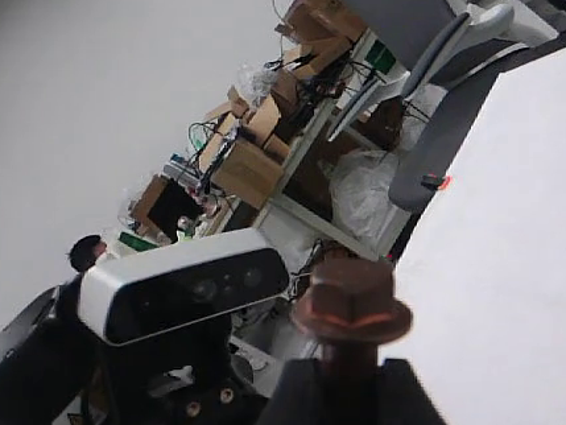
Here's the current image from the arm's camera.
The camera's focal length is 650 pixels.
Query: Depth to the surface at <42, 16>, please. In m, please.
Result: 3.53 meters
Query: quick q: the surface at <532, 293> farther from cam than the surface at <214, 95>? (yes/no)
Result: no
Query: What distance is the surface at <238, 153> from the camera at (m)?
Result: 2.11 meters
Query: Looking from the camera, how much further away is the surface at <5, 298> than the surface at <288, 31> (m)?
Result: 1.15 meters
